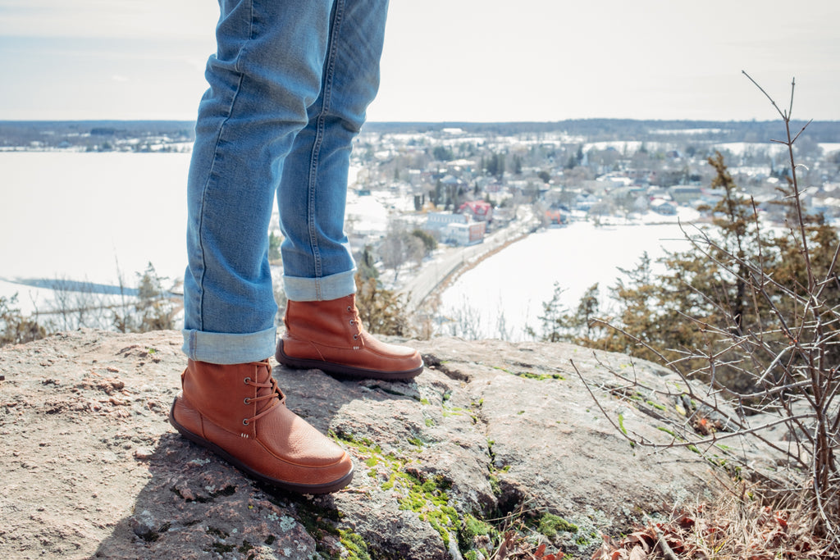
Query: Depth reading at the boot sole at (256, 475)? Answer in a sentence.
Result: Along the camera's viewing axis, the boot sole at (256, 475) is 38.8 inches out.
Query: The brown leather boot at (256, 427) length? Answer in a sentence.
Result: Physically, the brown leather boot at (256, 427) is about 11.9 inches in length.
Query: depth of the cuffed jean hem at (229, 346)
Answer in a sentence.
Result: From where the picture was taken, the cuffed jean hem at (229, 346) is about 38.4 inches away.
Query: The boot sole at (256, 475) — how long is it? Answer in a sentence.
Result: Judging from the image, the boot sole at (256, 475) is about 10.8 inches long.
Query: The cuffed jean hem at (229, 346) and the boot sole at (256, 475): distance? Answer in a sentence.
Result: Between the cuffed jean hem at (229, 346) and the boot sole at (256, 475), the distance is 7.9 inches.
